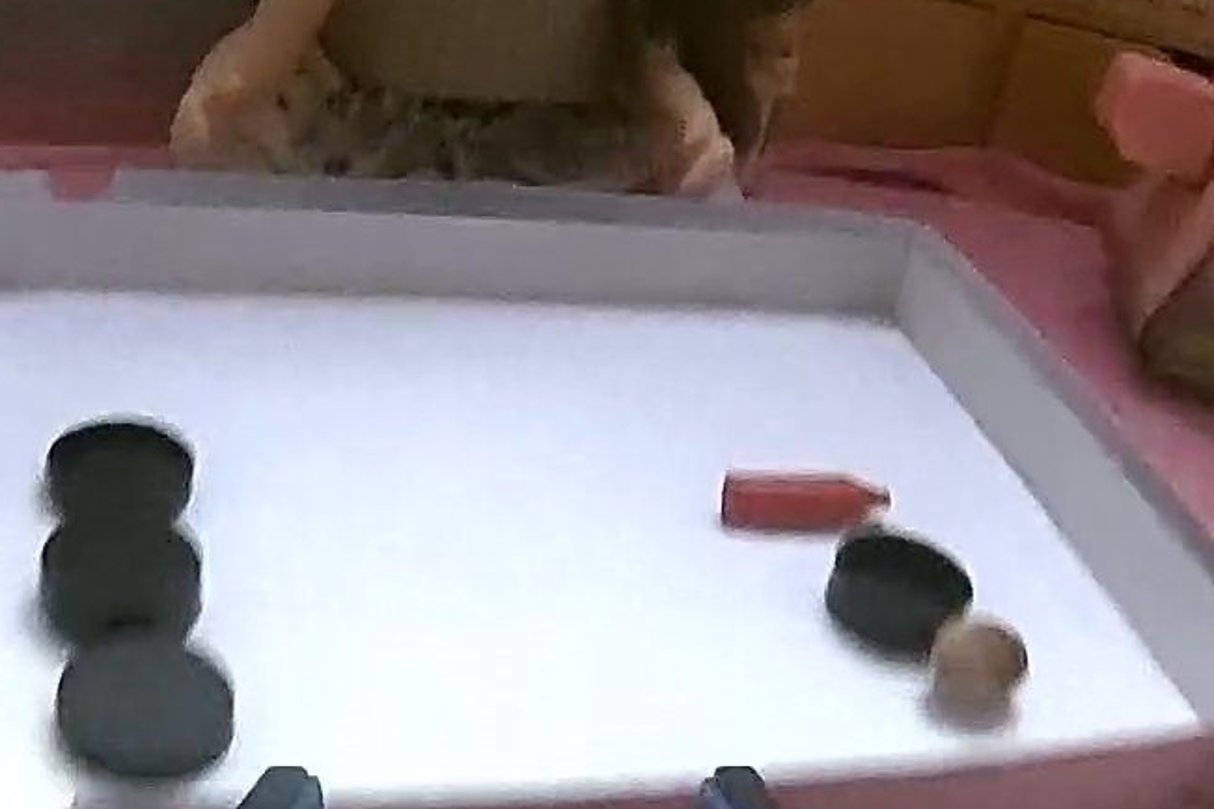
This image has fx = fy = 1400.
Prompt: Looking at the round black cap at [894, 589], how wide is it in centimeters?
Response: Approx. 3.1cm

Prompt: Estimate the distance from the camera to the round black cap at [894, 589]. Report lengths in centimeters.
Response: Approx. 31.1cm

